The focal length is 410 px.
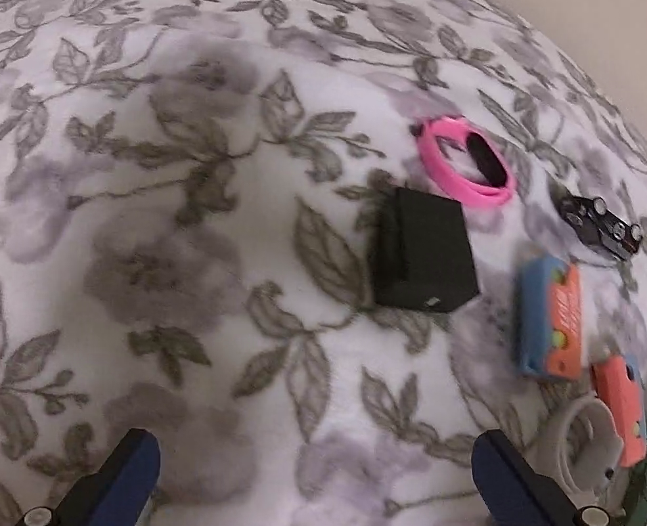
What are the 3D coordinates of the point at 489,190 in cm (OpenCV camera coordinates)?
(9.6, -4.4, 21.8)

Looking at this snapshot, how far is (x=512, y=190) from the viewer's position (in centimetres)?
22.2

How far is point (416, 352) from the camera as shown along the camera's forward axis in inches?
7.25

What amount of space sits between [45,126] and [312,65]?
163 mm

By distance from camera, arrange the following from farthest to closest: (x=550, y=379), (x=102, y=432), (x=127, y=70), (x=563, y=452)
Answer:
(x=127, y=70)
(x=550, y=379)
(x=563, y=452)
(x=102, y=432)

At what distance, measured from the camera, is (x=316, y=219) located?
19.8 centimetres

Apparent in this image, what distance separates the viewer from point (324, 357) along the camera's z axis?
0.17m

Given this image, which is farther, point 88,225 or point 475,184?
point 475,184

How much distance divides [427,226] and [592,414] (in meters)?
0.15

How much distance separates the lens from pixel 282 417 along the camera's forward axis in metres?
0.16

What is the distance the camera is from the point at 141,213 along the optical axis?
0.18 meters

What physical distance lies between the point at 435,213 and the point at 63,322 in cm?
17.8

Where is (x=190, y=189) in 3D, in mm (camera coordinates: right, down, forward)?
(-64, -37, 189)

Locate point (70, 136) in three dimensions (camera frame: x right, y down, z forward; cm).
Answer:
(-13.8, -7.6, 18.6)

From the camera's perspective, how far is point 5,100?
0.19 meters

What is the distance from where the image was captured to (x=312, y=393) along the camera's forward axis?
166mm

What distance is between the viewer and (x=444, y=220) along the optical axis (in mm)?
185

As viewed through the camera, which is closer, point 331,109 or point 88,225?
point 88,225

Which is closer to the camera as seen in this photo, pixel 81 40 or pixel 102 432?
pixel 102 432

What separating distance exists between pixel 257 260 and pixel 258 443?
0.266 ft

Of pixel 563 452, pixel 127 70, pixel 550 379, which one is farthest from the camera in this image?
pixel 127 70

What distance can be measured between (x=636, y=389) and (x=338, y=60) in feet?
0.96

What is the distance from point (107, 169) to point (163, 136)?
0.04 meters
